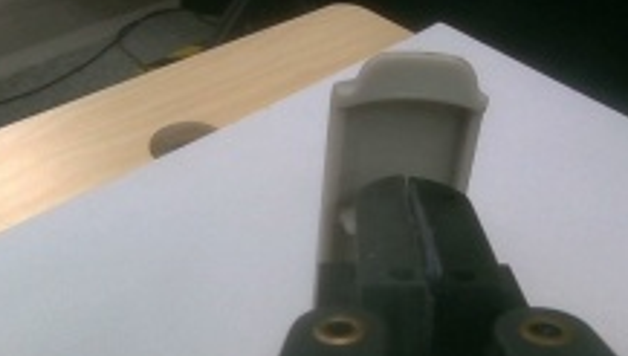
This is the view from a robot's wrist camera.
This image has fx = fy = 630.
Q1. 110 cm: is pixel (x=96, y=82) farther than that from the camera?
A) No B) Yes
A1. B

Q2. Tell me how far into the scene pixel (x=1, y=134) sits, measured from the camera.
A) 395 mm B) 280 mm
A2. A

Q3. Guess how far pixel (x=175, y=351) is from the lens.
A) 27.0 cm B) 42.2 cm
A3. A

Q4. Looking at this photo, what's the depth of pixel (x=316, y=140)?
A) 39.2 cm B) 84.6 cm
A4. A

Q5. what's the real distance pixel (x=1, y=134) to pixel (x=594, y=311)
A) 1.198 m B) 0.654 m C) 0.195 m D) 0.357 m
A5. D

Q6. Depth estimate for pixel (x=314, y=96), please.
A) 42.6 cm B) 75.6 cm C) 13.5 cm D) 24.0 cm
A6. A

